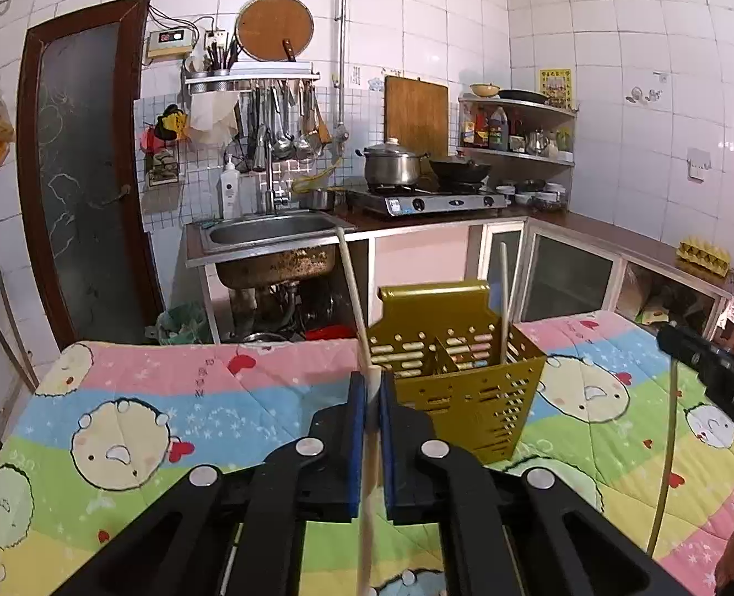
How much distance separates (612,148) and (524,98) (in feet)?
1.958

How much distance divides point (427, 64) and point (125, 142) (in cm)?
159.9

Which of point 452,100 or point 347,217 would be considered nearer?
point 347,217

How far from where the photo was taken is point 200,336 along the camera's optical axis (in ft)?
3.838

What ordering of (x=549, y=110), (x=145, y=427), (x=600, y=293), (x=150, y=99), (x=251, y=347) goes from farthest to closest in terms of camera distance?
(x=549, y=110) > (x=600, y=293) > (x=150, y=99) > (x=251, y=347) > (x=145, y=427)

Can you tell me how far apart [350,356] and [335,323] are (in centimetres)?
106.1

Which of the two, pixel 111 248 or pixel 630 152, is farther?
pixel 630 152

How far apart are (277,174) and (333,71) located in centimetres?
57.9

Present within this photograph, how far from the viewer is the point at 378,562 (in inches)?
8.21

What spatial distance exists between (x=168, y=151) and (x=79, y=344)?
0.946 metres

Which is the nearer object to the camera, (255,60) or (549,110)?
(255,60)

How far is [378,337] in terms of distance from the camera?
30.0 cm

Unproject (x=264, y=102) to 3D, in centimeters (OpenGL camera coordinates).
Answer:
(-43.7, 82.8, -122.5)

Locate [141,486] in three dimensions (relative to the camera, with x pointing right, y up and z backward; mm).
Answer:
(-223, -186, -243)

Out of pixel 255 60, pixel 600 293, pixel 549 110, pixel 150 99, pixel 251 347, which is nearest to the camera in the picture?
pixel 251 347

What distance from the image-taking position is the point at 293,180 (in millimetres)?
1458

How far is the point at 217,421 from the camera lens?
34.1 centimetres

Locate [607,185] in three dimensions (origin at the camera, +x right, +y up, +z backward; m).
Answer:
(1.411, 0.664, -1.557)

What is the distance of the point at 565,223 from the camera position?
147.0 cm

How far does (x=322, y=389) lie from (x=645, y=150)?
203.1cm

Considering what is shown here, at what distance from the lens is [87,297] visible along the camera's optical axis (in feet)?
3.898

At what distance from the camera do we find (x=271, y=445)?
316 mm

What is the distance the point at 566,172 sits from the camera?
5.828 feet
